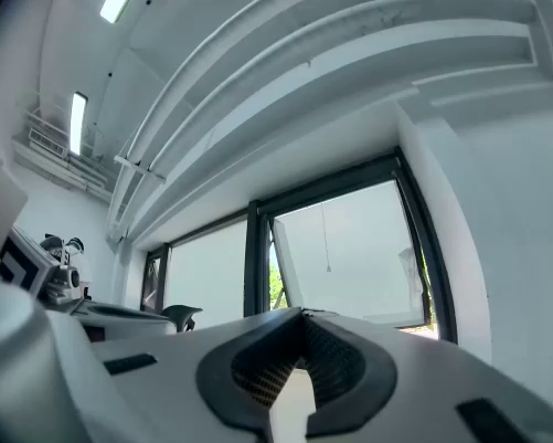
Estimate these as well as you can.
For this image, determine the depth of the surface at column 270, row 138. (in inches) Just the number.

30.9

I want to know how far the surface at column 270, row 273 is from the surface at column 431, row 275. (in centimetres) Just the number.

85.3

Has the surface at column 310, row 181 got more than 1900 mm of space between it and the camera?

no

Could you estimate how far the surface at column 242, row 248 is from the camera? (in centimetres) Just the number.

121.3

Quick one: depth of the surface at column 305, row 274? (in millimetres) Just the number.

987

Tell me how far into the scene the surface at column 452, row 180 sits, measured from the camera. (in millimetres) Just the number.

270

